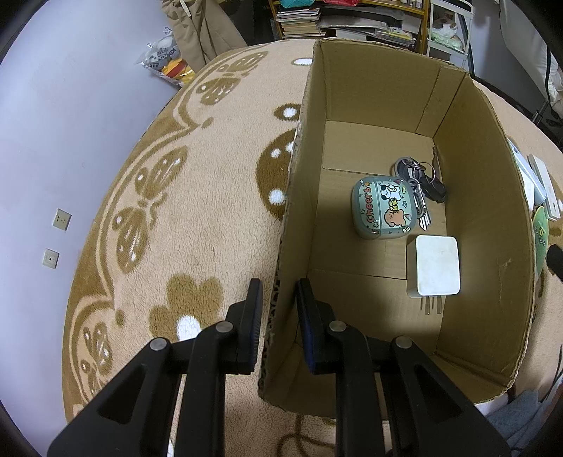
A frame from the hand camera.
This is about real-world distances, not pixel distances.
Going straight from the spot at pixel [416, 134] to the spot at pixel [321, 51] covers 6in.
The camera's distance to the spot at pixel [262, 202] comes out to 8in.
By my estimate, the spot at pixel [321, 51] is 5in from the camera.
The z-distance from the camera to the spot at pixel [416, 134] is 8in.
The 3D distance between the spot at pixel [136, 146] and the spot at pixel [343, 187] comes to 15in.
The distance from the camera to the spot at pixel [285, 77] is 11in.
